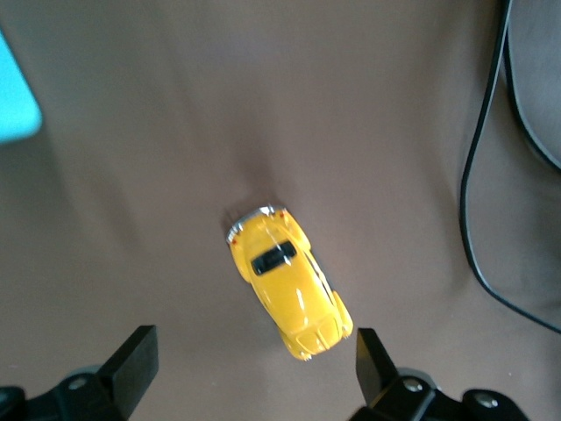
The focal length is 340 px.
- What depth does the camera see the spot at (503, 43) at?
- 21.3 cm
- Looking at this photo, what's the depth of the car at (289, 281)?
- 19.4 cm
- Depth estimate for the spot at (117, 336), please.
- 22.0 cm
